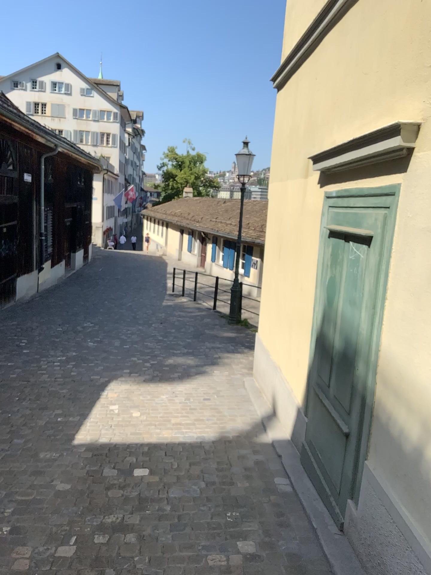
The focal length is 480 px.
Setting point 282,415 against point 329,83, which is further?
point 282,415

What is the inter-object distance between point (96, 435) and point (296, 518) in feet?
6.27

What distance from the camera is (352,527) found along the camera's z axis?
8.11 ft

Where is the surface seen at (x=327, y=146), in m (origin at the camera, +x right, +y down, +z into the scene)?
(0.76, -0.95, 3.28)

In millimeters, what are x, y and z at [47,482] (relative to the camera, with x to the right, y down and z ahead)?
(-1107, 1288, 3156)

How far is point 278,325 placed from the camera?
4.68m

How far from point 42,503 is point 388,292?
233 centimetres

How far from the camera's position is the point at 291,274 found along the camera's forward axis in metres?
4.36

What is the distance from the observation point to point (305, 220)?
397 centimetres

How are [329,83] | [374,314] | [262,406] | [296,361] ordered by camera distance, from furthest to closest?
[262,406] → [296,361] → [329,83] → [374,314]

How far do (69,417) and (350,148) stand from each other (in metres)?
3.29

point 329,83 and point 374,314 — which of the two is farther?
point 329,83

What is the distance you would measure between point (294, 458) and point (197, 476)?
77 cm

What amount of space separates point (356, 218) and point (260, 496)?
5.98 ft

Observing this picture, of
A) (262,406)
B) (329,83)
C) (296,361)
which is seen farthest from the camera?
(262,406)

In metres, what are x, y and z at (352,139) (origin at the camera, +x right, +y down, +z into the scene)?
(0.77, -0.82, 2.72)

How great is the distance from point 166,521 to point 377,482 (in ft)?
3.96

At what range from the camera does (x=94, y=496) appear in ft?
9.78

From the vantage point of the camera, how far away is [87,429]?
13.6ft

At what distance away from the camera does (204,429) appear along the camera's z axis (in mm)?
4254

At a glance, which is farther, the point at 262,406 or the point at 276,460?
the point at 262,406

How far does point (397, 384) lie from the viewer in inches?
82.4

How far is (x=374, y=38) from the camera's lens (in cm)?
258
